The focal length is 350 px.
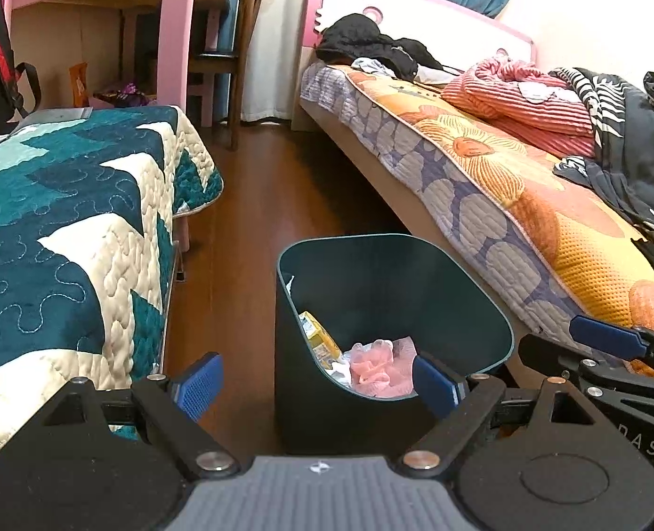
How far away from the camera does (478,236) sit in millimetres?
490

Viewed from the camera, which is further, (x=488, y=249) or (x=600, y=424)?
(x=488, y=249)

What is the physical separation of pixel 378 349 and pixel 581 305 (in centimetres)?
26.7

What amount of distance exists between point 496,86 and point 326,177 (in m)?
0.716

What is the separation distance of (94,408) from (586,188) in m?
0.692

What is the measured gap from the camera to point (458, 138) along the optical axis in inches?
22.60

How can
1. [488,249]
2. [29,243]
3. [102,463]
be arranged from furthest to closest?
1. [488,249]
2. [29,243]
3. [102,463]

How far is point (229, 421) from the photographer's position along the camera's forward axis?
498 mm

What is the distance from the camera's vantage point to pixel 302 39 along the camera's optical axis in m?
1.467

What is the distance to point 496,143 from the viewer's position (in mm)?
579

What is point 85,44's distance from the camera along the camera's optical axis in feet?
2.822

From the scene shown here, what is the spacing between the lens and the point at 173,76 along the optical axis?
1.813 ft

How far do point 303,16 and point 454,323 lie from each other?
166.6cm

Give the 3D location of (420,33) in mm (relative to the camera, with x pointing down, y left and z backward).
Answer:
(-1236, -505, -1533)

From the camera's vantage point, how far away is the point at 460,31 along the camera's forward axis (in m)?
1.568

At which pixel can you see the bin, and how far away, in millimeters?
(322, 397), 273 millimeters

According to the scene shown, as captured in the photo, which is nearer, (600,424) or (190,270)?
(600,424)

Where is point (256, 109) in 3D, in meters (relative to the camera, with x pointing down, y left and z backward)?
(-0.822, 0.367, -1.702)
